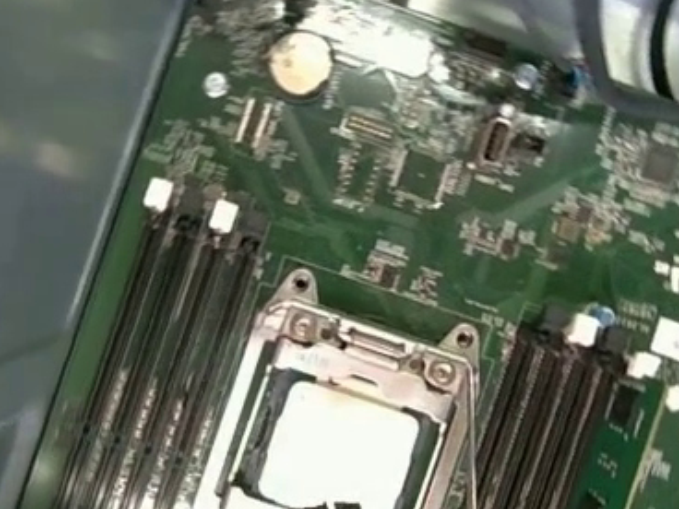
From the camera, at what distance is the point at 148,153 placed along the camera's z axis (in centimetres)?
23.1

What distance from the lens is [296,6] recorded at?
0.23 m

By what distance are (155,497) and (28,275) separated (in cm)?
9.4

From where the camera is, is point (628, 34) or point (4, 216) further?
point (628, 34)

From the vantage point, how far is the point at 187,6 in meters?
0.23

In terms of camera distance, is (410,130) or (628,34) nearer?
(410,130)

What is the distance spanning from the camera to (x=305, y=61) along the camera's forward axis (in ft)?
0.76

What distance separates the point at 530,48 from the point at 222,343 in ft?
0.47

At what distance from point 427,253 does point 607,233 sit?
0.06 m

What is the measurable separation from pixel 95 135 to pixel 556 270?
0.492ft

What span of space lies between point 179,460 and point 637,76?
20.1 cm

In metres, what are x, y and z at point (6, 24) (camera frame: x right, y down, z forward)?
(-0.054, -0.037, 0.114)

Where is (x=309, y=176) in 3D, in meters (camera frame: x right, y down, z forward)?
(-0.010, -0.025, 0.236)

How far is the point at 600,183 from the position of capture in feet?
0.81

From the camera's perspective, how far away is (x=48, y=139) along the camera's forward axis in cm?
15.4

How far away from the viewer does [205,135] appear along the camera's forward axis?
233 mm

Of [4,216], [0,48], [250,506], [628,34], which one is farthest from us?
[628,34]

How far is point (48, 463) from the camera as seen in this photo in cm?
22.6

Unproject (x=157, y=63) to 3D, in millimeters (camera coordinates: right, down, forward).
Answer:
(-57, -60, 225)

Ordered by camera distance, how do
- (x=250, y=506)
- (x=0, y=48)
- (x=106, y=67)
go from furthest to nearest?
(x=250, y=506)
(x=106, y=67)
(x=0, y=48)

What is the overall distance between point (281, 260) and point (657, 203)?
125 millimetres

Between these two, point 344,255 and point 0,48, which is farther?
point 344,255

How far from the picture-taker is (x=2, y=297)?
157 mm
